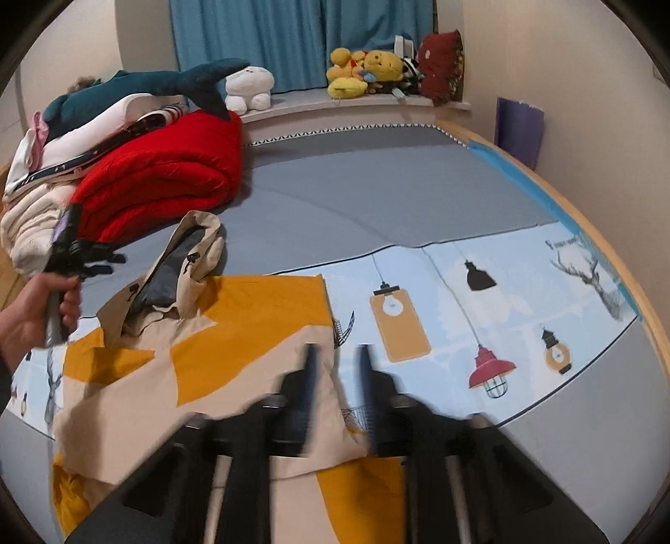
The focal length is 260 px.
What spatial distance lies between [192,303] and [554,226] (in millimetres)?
771

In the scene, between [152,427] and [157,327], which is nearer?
[152,427]

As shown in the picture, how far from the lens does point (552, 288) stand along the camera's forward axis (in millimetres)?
343

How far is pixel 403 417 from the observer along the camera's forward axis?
73mm

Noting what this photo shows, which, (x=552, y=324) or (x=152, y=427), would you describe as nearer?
(x=152, y=427)

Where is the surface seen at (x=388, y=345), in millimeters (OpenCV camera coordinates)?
(67, 81, 323)

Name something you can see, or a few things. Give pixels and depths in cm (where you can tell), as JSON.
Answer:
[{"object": "shark plush", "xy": [138, 84]}, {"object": "printed sheet", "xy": [482, 310], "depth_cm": 33.9}, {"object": "folded red quilt", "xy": [163, 172], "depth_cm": 44.8}]

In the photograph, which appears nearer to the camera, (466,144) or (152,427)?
(152,427)

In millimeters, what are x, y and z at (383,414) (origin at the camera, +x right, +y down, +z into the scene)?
(15, 42, 75)

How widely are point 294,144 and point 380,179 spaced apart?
44.8 centimetres

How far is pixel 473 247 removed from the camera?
1.400 ft

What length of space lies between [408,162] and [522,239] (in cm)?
40.2

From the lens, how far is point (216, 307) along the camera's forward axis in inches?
14.78

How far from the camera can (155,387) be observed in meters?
0.286

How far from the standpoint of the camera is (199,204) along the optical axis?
1.820 ft

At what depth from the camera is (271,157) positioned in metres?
0.794

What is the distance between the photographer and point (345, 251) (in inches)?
17.53

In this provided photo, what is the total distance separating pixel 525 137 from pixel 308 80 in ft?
4.163
